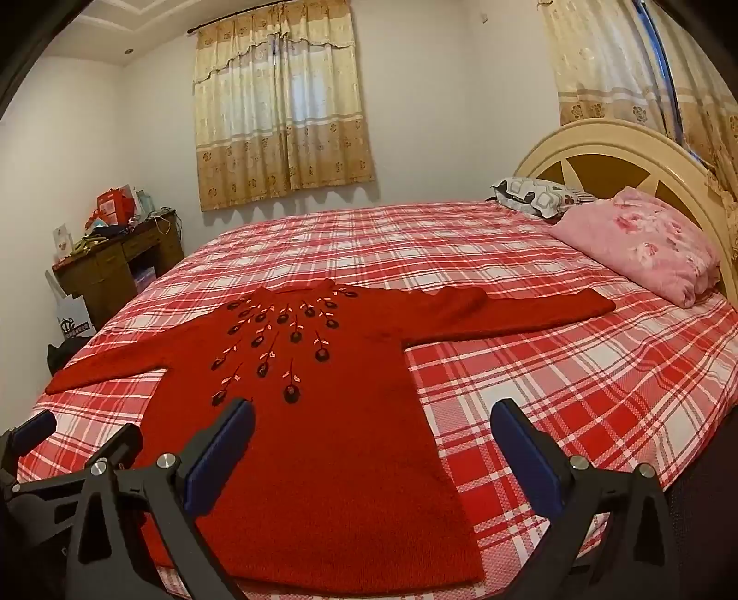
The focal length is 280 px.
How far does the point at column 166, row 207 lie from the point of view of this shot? about 191.4 cm
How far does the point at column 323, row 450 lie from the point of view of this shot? about 24.0 cm
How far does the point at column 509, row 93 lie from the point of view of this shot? about 130.5 cm
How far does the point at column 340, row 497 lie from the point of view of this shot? about 19.7 cm
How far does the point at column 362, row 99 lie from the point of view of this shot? about 171.3 cm
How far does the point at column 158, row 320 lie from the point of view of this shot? about 50.1 cm
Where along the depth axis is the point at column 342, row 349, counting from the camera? about 37.3 cm
